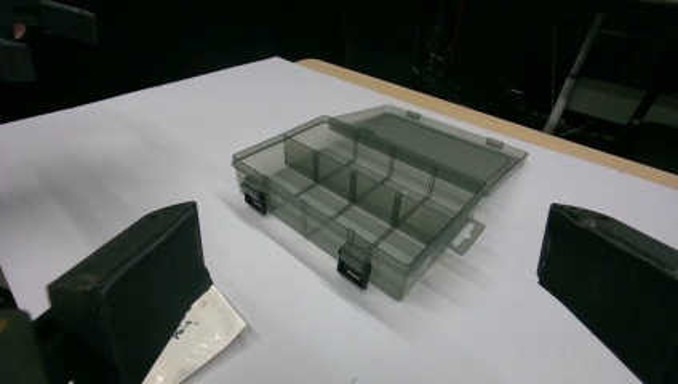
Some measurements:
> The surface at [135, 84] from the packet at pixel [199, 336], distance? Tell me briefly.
About 84.6 centimetres, straight-line.
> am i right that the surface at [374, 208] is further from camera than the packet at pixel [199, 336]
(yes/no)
yes
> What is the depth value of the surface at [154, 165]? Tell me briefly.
Looks like 38.0 centimetres.
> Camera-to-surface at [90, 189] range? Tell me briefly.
Close to 34.2 centimetres.
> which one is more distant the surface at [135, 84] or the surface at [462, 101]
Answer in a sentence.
I think the surface at [462, 101].
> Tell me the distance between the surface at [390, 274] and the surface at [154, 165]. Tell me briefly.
About 29.0 centimetres, straight-line.
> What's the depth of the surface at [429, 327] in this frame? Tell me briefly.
Maybe 23.6 centimetres.
